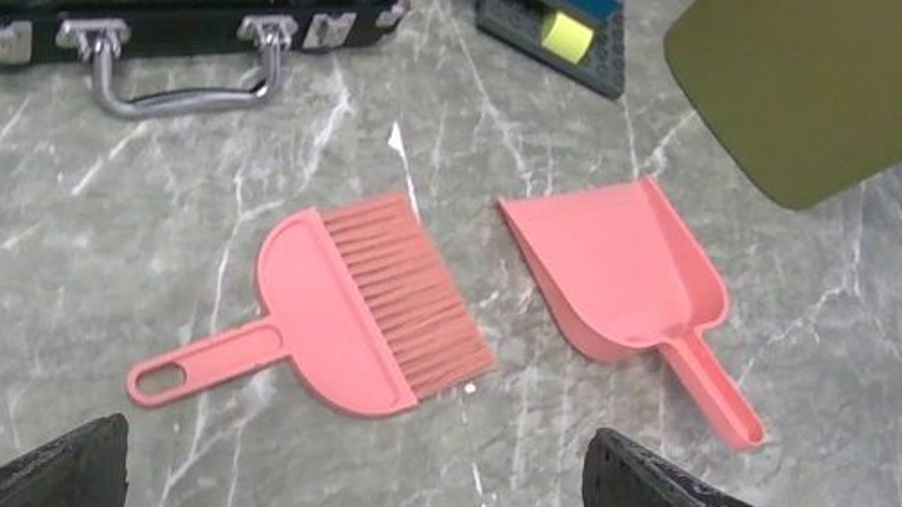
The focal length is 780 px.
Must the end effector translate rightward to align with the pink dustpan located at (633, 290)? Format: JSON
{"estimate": true}
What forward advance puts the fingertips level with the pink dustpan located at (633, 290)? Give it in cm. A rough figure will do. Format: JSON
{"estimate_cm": 28}
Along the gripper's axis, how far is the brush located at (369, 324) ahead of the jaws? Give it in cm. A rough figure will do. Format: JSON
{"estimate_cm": 19}
